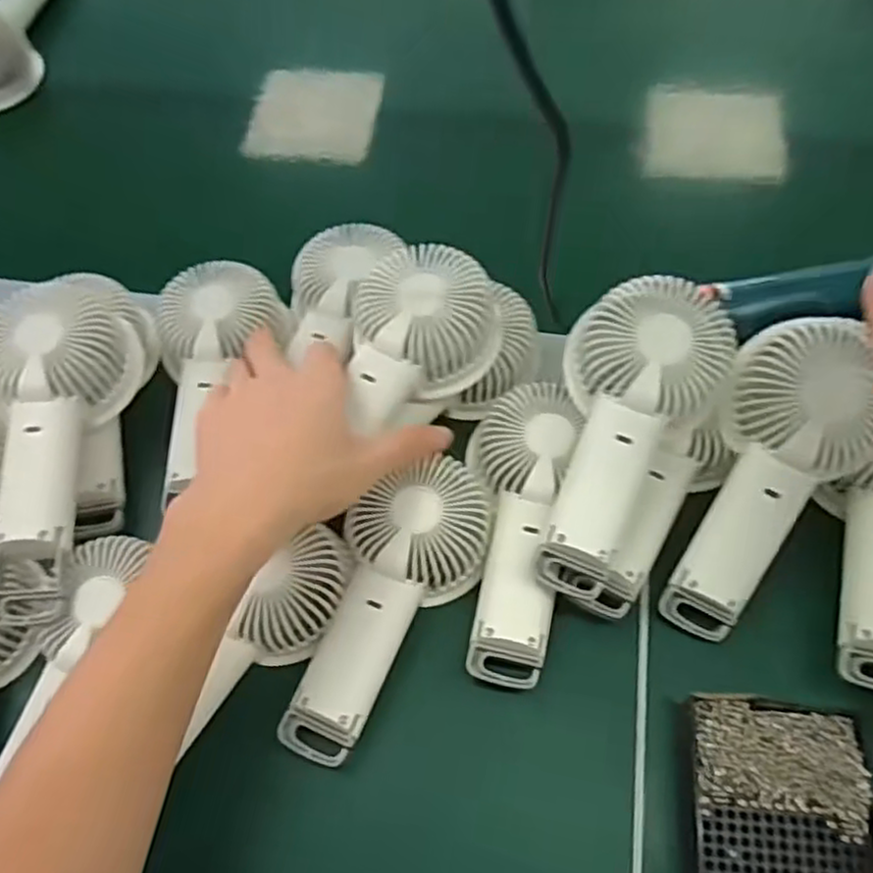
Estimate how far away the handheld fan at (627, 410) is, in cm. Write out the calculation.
Edge pixels: (711, 295), (541, 580)
Real size ≈ 18.5 cm
Apparent size = sqrt((711 - 541)^2 + (580 - 295)^2) = 332 px
Focal length ≈ 720 px
Depth = focal length * real size / apparent size = 720 * 18.5 / 332 = 40.1 cm
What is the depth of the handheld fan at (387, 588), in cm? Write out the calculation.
Edge pixels: (474, 474), (278, 741)
Real size ≈ 18.6 cm
Apparent size = sqrt((474 - 278)^2 + (741 - 474)^2) = 331 px
Depth = focal length * real size / apparent size = 720 * 18.6 / 331 = 40.5 cm
